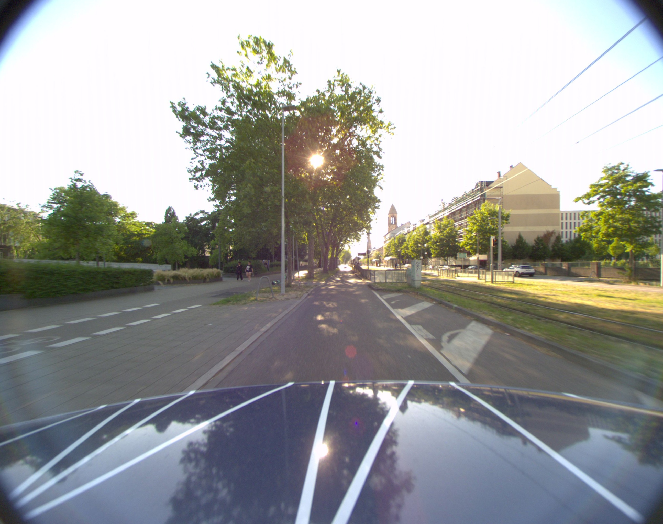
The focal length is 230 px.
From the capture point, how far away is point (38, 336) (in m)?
4.99

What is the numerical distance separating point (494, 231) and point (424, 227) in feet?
108

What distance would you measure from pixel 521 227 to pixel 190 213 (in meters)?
64.0

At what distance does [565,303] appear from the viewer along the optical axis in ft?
30.0

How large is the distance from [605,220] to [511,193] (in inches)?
1231

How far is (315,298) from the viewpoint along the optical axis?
10.9 metres

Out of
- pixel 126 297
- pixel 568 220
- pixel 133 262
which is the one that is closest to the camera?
pixel 126 297

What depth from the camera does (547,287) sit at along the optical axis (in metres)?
15.3

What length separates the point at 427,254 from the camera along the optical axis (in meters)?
69.6

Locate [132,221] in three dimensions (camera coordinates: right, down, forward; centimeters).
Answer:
(-3680, -785, 4267)

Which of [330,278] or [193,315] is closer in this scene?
[193,315]

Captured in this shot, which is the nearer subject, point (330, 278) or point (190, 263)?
point (330, 278)

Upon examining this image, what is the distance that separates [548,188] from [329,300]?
2241 inches

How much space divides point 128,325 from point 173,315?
1191 mm

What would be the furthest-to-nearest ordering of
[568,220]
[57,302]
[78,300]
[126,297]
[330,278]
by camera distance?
[568,220], [330,278], [126,297], [78,300], [57,302]

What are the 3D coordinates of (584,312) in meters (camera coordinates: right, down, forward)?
(8.30, 1.56, 7.69)

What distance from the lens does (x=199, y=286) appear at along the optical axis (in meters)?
15.2

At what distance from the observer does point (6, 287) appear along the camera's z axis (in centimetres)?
696

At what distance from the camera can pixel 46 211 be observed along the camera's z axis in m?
38.4

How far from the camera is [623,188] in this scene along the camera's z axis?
58.4 ft

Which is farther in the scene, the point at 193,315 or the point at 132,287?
the point at 132,287

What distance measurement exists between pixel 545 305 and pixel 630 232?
1998cm

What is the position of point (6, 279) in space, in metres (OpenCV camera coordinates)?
(-9.67, 0.45, 6.89)
